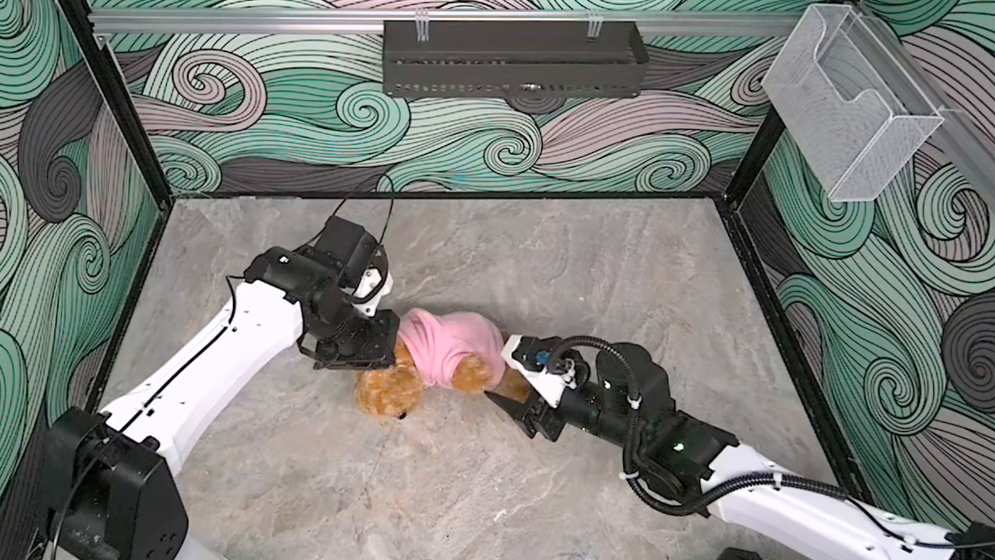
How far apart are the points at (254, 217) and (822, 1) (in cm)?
105.8
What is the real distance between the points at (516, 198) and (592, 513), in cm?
61.6
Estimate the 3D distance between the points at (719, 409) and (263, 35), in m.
0.954
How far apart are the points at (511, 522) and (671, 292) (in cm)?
50.6
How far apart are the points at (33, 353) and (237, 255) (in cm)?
37.0
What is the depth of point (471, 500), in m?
0.850
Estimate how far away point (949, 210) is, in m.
0.775
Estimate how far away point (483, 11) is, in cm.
97.4
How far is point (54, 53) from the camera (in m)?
0.921
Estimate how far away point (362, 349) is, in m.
0.712
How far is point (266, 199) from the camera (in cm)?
123.8
